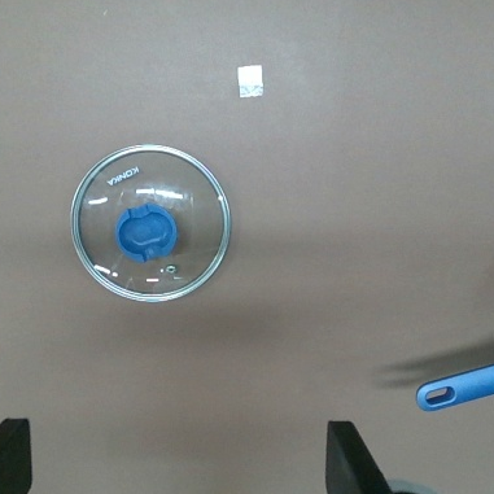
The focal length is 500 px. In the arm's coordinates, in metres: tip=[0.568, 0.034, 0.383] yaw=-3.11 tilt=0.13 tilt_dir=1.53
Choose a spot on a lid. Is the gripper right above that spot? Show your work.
Lid: at (152, 243)
Going straight down, the gripper lands at: (206, 219)
Offset right in the image ≈ -0.052 m
Offset up in the image ≈ -0.014 m
Image right, in the arm's axes = (cos(yaw), sin(yaw)) = (cos(-3.11), sin(-3.11)) = (-1.000, -0.032)
Image up, in the arm's axes = (-sin(yaw), cos(yaw)) = (0.032, -1.000)
Move = offset right × image right + offset up × image up = -0.052 × (-1.000, -0.032) + (-0.014) × (0.032, -1.000) = (0.052, 0.016) m
New position = tip + move = (0.568, 0.034) + (0.052, 0.016) = (0.620, 0.050) m
Length of the move = √(0.052² + 0.016²) = 0.054 m
Lined up (within 0.02 m)? 0.054 ≥ 0.02, so no
